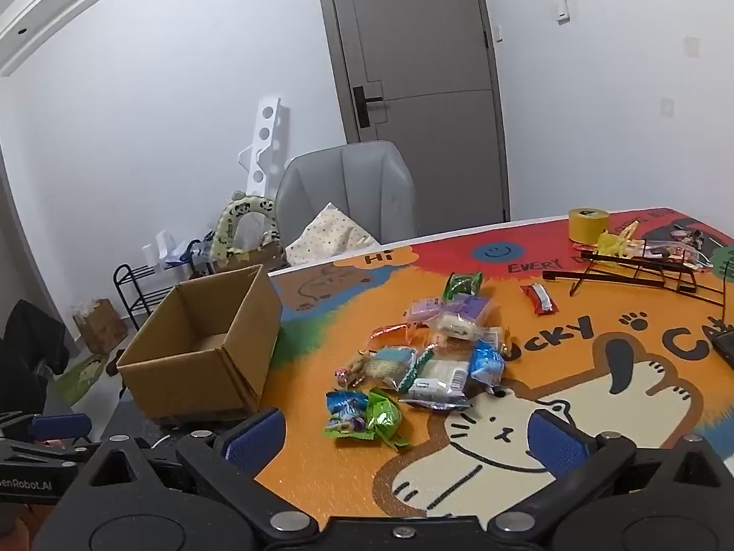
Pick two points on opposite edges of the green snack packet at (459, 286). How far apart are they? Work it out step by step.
Physical size ≈ 5.0 cm
Endpoints: (444, 287), (480, 286)
Size in pixels = √((480 - 444)² + (287 - 286)²) = 36 px
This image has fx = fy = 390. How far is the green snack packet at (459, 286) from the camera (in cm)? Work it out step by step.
Depth = focal length · physical size / size in pixels = 390 · 5.0 / 36 = 54.2 cm
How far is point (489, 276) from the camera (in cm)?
59.1
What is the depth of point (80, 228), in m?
1.84
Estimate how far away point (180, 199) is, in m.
1.91
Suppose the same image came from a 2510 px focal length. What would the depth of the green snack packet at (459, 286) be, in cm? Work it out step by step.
Depth = focal length · physical size / size in pixels = 2510 · 5.0 / 36 = 348.6 cm
